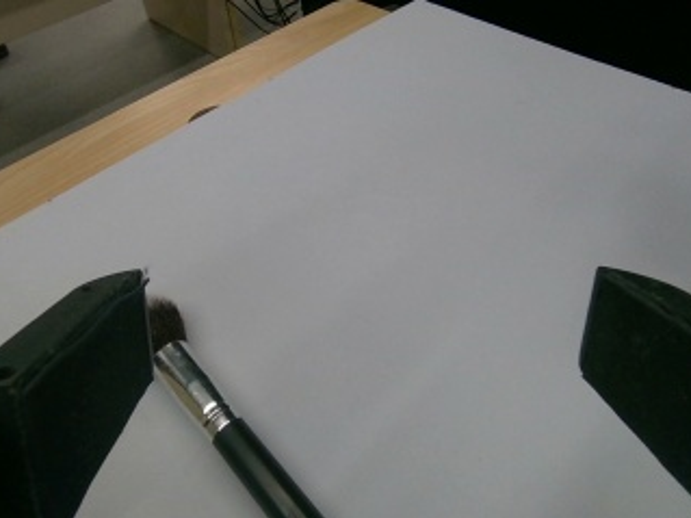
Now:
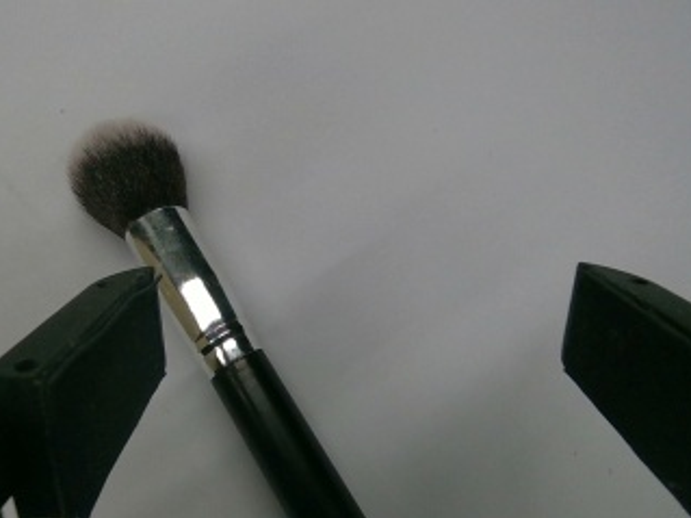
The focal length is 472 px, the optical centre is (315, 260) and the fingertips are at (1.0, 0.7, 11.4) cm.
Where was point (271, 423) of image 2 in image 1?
[252, 460]
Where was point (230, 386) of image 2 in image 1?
[224, 442]
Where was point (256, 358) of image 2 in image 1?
[238, 423]
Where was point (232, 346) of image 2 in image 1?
[223, 418]
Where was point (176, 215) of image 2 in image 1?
[180, 346]
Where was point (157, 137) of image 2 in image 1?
[164, 302]
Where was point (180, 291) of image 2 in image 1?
[187, 389]
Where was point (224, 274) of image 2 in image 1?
[214, 377]
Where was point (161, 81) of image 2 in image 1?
[162, 268]
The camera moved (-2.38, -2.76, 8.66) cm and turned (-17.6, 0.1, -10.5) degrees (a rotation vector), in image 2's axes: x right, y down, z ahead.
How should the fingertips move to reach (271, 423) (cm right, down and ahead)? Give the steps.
In image 1: (252, 460)
Lens distortion: small
Corrected for the turn = (252, 460) rotated by (17.6, -0.1, 10.5) degrees = (236, 292)
Shift in y = 292 − 423 = -131 px
Pixels from centre = 292 − 260 = 32 px
Depth = (focal length × move down − pixels from centre × move ahead) ÷ shift = (472 × (-2.76) − 32 × 8.66) ÷ (-131) = (-1302.72 − 277.12) ÷ (-131) = -1579.84 ÷ (-131) = 12.1 cm
Right of the camera = (x − centre x) × depth ÷ focal length = (271 − 315) × 12.1 ÷ 472 = -1.1 cm
Down from the camera = (y − centre y) × depth ÷ focal length = (423 − 260) × 12.1 ÷ 472 = 4.2 cm
Offset = (right, down, depth) − fingertips = (-1.1, 4.2, 12.1) − (1.0, 0.7, 11.4) = (-2.1, 3.5, 0.7) cm
If I closed now, would that point be between the fingertips? no
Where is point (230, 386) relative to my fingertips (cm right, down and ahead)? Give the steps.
In image 1: (224, 442)
Lens distortion: small
Corrected for the turn = (224, 442) rotated by (17.6, -0.1, 10.5) degrees = (212, 271)
Shift in y = 271 − 386 = -115 px
Pixels from centre = 271 − 260 = 11 px
Depth = (focal length × move down − pixels from centre × move ahead) ÷ shift = (472 × (-2.76) − 11 × 8.66) ÷ (-115) = (-1302.72 − 95.26) ÷ (-115) = -1397.98 ÷ (-115) = 12.2 cm
Right of the camera = (x − centre x) × depth ÷ focal length = (230 − 315) × 12.2 ÷ 472 = -2.2 cm
Down from the camera = (y − centre y) × depth ÷ focal length = (386 − 260) × 12.2 ÷ 472 = 3.3 cm
Offset = (right, down, depth) − fingertips = (-2.2, 3.3, 12.2) − (1.0, 0.7, 11.4) = (-3.2, 2.6, 0.8) cm
If I closed now, would that point be between the fingertips? no
